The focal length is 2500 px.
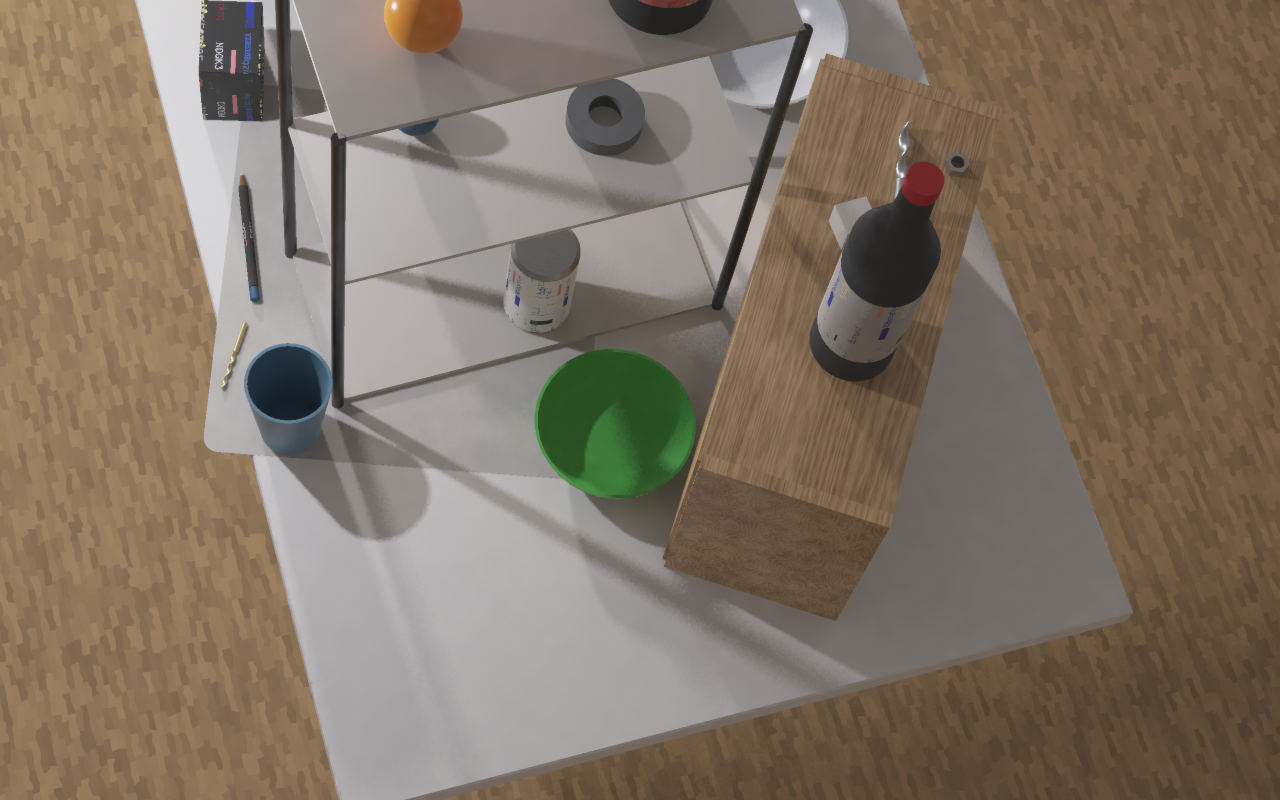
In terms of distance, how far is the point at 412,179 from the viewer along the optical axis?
220.8 cm

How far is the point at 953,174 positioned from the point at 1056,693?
1080mm

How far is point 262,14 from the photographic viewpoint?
8.074 ft

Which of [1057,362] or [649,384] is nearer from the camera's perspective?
[649,384]

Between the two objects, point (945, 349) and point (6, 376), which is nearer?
point (945, 349)

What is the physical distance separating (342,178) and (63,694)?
49.42 inches

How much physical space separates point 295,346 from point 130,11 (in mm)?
1262

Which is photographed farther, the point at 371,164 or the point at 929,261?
the point at 371,164

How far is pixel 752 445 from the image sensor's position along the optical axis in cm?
215.2

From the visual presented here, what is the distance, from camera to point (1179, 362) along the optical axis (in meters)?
3.37

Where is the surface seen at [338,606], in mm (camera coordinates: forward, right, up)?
(2315, -279, -191)

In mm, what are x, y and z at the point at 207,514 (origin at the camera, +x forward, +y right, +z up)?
(3129, -541, -143)

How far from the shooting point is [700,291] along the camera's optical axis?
2.48 m

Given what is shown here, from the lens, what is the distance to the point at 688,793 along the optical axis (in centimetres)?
305.5

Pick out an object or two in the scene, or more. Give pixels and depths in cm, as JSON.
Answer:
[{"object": "can", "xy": [541, 281], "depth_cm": 233.5}, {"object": "pen", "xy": [248, 240], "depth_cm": 244.4}]

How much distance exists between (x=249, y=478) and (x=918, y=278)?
1359 millimetres

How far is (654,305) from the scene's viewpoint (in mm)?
2469

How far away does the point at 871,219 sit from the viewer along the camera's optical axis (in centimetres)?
201.0
